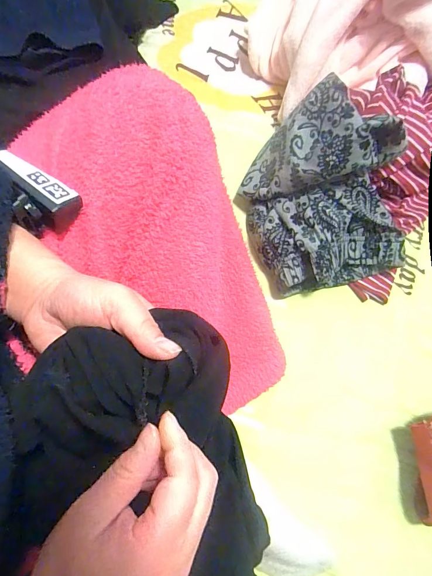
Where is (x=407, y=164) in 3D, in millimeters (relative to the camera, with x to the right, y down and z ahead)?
(243, -156, 441)

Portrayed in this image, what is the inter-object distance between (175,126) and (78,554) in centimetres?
29.8

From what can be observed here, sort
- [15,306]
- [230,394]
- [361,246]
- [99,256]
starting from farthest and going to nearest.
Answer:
1. [361,246]
2. [230,394]
3. [99,256]
4. [15,306]

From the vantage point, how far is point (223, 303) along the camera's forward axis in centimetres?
39.6

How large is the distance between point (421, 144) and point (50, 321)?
464 mm

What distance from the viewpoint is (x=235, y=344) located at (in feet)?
1.279

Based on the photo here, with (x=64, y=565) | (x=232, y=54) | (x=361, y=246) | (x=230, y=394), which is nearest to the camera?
(x=64, y=565)

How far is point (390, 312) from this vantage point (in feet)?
1.496

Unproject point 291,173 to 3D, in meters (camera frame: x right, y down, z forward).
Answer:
(0.091, -0.138, 0.419)

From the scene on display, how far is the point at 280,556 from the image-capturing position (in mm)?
353

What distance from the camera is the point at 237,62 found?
59.6cm

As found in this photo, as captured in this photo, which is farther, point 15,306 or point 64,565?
point 15,306

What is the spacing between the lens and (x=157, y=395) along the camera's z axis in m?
0.227

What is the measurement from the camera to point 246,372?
0.384 meters

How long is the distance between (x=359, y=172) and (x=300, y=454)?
34.2 cm

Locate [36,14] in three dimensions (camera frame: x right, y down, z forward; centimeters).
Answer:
(-26.3, -39.9, 50.9)

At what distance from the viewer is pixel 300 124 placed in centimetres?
41.9

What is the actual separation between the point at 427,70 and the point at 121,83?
0.466 meters

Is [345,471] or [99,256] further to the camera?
[345,471]

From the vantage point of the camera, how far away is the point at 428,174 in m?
0.459

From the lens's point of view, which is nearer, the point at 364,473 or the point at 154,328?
the point at 154,328

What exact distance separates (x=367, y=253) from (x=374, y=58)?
0.289m

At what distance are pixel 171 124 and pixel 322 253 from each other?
0.757 feet
